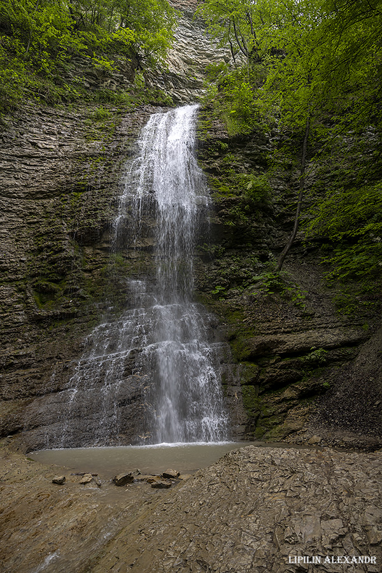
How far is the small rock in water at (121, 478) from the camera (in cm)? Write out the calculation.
Edge pixels: (112, 482), (133, 475)
Real span: about 23.0 cm
Apparent span = sqrt((133 - 112)^2 + (482 - 475)^2) = 22 px
Focal length: about 280 px
Distance = focal length * real span / apparent span = 280 * 23.0 / 22 = 292.7 cm
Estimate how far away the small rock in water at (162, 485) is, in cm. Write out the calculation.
Edge pixels: (150, 484), (171, 484)
Real span: about 20.7 cm
Apparent span = 171 - 150 = 21 px
Distance = focal length * real span / apparent span = 280 * 20.7 / 21 = 276.0 cm
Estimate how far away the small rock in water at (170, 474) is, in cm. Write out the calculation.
Edge pixels: (162, 472), (179, 475)
Real span: about 18.2 cm
Apparent span = sqrt((179 - 162)^2 + (475 - 472)^2) = 17 px
Distance = focal length * real span / apparent span = 280 * 18.2 / 17 = 299.8 cm
